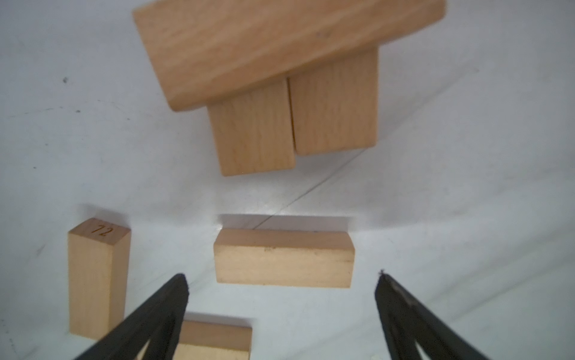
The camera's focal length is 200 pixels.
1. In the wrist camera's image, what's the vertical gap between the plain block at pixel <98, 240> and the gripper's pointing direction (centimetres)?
0.7 up
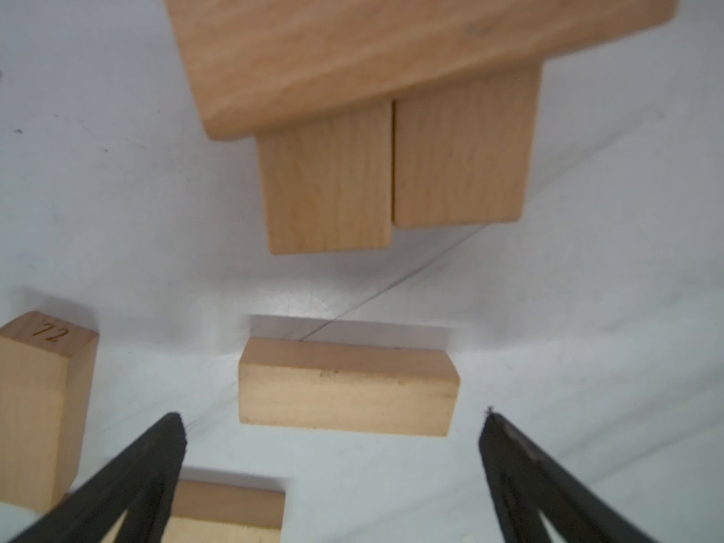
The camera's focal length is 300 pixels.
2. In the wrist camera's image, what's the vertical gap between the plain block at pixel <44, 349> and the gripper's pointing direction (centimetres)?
1.8 up
